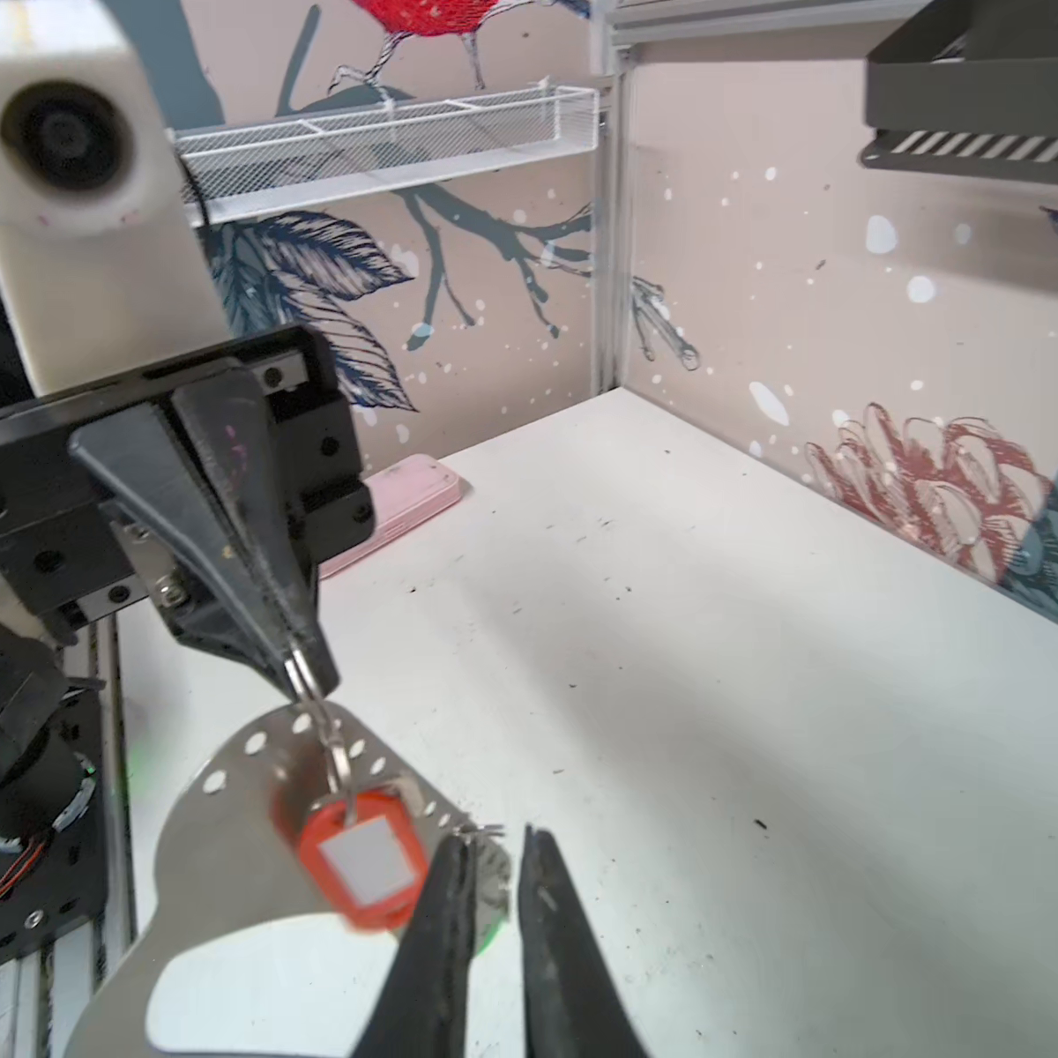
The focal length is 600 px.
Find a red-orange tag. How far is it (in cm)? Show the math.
Position in the image: (358, 860)
Opposite edges: (317, 885), (420, 840)
Apparent size = sqrt((420 - 317)**2 + (885 - 840)**2) = 112 px
Real size ~ 2.4 cm
Depth = focal length * real size / apparent size = 600 * 2.4 / 112 = 12.9 cm
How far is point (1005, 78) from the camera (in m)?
0.32
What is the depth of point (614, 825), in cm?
40.5
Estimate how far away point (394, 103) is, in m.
0.61
